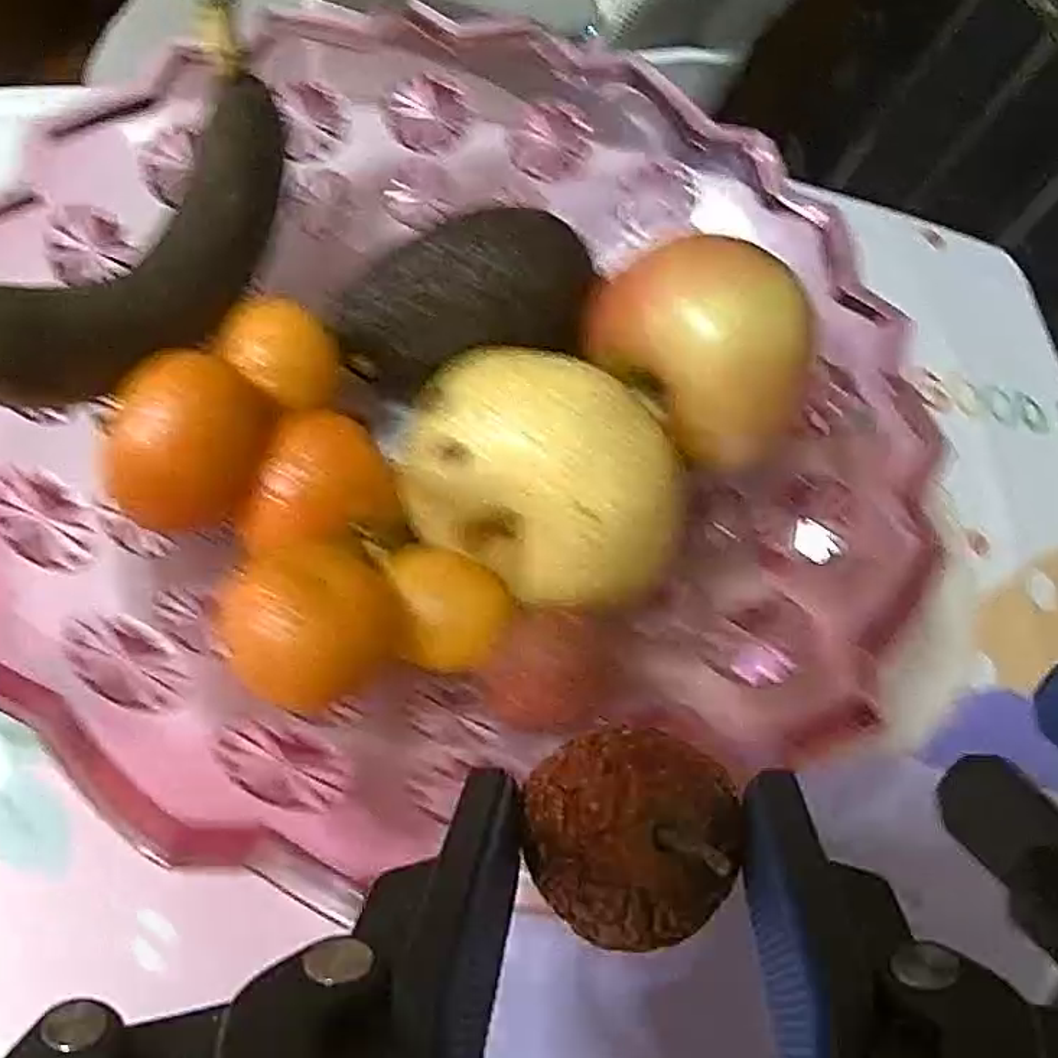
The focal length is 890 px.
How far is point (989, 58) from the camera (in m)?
0.62
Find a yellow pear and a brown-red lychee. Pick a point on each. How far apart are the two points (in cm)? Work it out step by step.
Yellow pear: at (552, 477), depth ~ 20.1 cm
Brown-red lychee: at (622, 852), depth ~ 11.1 cm
Gap across the image ~ 6.0 cm
Depth gap = 20.1 - 11.1 = 9.0 cm
Straight-line distance = sqrt(gap across the image**2 + depth gap**2) = sqrt(6.0**2 + 9.0**2) = 10.8 cm
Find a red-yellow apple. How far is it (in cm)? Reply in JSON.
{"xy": [707, 332], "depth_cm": 21.8}
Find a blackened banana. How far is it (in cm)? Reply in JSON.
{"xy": [145, 273], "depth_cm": 20.3}
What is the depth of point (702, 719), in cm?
21.1
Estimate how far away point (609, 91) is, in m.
0.27
